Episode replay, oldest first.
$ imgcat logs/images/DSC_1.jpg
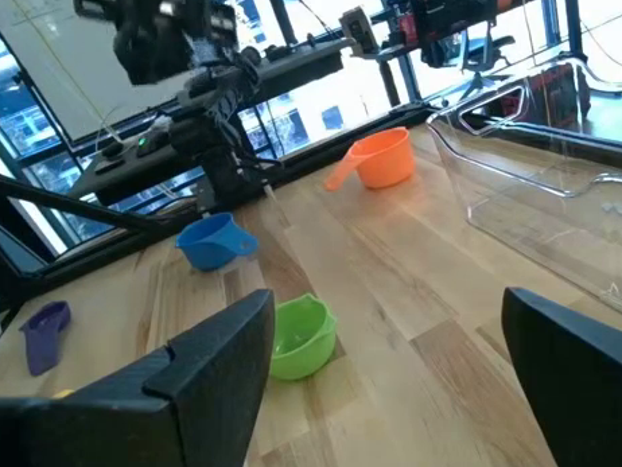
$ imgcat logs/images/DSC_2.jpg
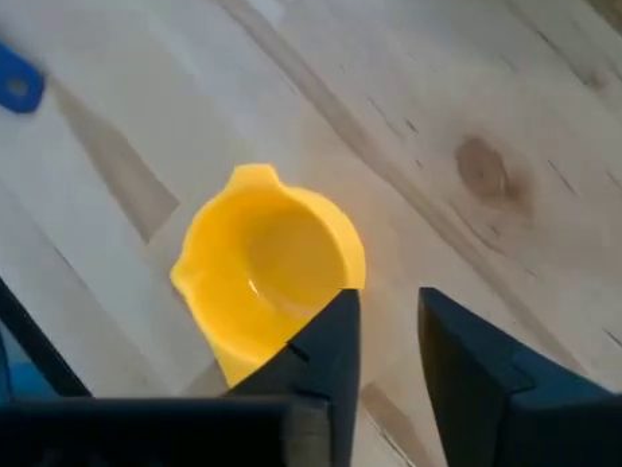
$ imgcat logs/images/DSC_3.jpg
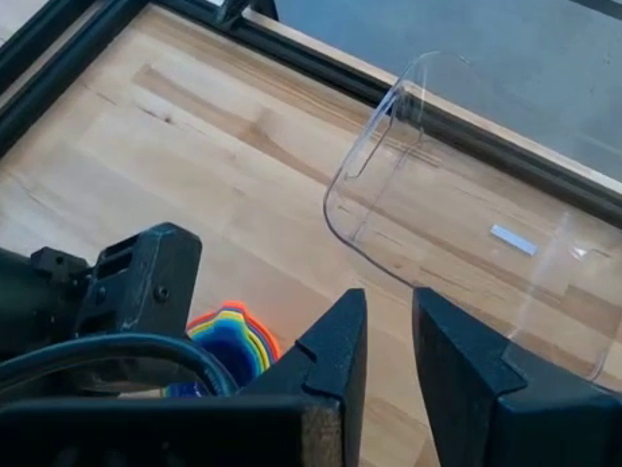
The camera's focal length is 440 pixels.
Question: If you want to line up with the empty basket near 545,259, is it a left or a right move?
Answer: My answer: right.

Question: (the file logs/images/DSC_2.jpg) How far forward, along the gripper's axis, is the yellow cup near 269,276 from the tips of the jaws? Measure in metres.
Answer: That'd be 0.084 meters.

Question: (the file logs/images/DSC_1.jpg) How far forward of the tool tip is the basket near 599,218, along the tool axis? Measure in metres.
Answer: 0.261 meters or so.

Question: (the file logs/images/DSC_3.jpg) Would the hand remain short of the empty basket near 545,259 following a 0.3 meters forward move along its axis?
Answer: no

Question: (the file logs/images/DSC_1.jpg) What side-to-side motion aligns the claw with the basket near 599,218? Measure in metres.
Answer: 0.205 meters right, roughly.

